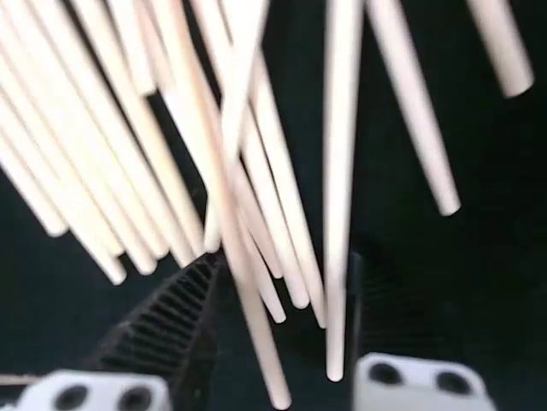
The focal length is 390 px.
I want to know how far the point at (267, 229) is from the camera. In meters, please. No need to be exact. approximately 0.12 meters
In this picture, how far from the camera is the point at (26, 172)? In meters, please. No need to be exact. approximately 0.11 meters
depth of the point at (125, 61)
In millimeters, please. approximately 98 millimeters
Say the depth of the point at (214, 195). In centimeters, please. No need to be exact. approximately 11 centimeters
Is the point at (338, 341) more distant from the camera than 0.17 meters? no
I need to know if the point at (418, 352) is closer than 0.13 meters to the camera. yes
